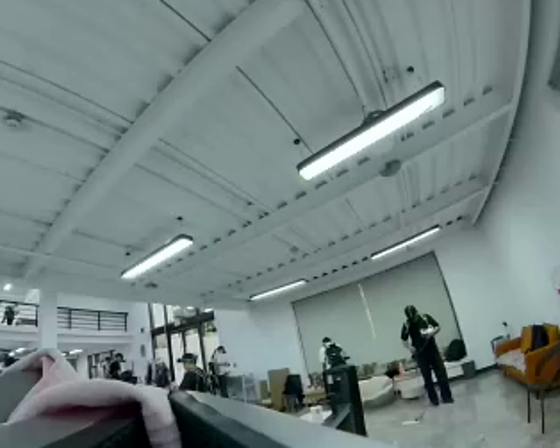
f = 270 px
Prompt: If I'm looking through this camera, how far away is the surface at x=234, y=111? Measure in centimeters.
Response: Looks like 190.3 centimeters.

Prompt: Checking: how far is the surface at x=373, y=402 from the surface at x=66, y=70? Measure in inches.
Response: 241.4 inches or so.

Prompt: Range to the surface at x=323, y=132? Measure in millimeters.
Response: That's 2397 millimeters.

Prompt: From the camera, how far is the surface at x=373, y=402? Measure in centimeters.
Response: 460.4 centimeters, roughly.

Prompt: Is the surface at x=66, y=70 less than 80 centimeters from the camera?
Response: No.

